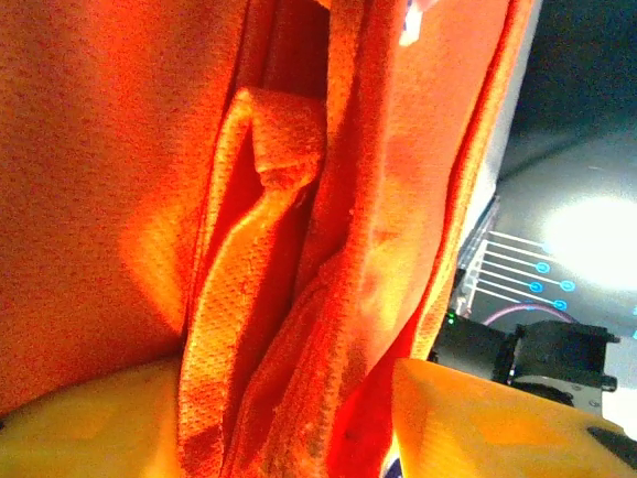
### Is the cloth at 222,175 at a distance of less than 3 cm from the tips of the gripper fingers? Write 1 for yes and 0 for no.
0

